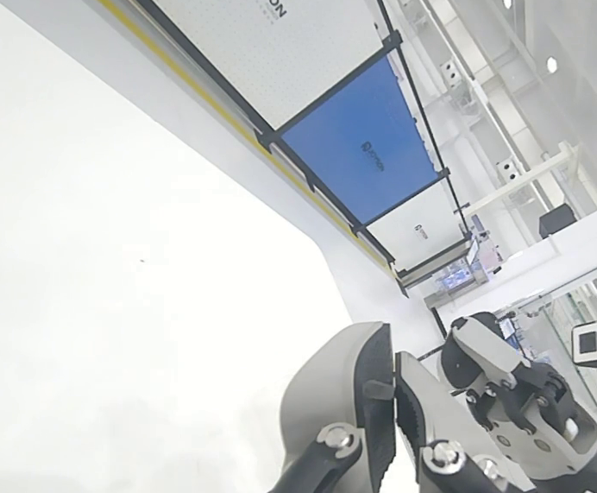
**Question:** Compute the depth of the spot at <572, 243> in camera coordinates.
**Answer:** 263 centimetres.

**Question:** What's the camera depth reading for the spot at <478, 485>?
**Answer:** 6 centimetres.

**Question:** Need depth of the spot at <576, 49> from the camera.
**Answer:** 364 centimetres.

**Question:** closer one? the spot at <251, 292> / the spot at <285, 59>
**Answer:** The spot at <251, 292>.

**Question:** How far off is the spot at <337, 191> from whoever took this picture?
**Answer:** 251 centimetres.

